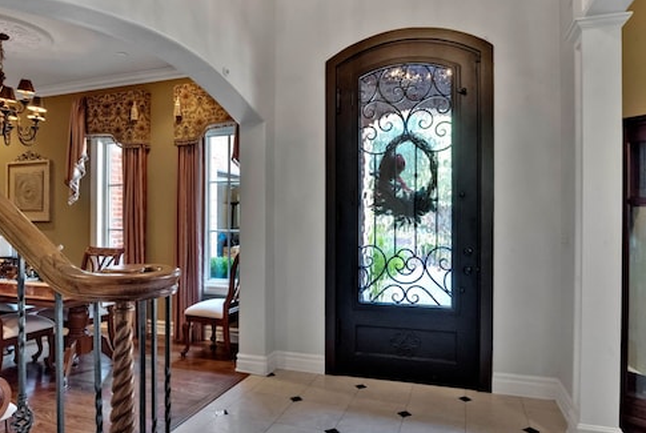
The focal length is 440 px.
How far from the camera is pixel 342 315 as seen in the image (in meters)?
3.96

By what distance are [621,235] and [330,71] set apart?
2.59 meters

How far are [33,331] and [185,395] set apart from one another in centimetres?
154

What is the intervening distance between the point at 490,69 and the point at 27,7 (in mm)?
3170

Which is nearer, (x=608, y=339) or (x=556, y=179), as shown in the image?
(x=608, y=339)

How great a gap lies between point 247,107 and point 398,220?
1610 mm

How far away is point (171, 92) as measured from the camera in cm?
525

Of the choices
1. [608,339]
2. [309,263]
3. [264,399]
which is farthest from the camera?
[309,263]

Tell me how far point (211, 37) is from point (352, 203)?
1752mm

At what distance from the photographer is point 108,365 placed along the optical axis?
4.31m

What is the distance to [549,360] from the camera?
3485 mm

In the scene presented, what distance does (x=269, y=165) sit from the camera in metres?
4.01

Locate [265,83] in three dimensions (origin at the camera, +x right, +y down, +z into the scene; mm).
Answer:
(-516, -1193, 3947)

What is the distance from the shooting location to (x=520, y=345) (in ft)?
11.6

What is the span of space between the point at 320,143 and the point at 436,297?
169cm

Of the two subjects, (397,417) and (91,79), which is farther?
(91,79)

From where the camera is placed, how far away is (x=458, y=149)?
3675 millimetres

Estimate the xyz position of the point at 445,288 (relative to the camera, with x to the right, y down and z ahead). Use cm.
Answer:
(103, 61, 371)

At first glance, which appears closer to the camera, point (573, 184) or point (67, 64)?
point (573, 184)

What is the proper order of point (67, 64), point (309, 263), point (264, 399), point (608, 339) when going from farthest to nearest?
point (67, 64) > point (309, 263) > point (264, 399) > point (608, 339)

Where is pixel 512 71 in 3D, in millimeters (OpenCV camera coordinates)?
(1516, -1164, 3567)

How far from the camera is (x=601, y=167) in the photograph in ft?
8.83

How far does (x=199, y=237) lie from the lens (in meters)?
5.06
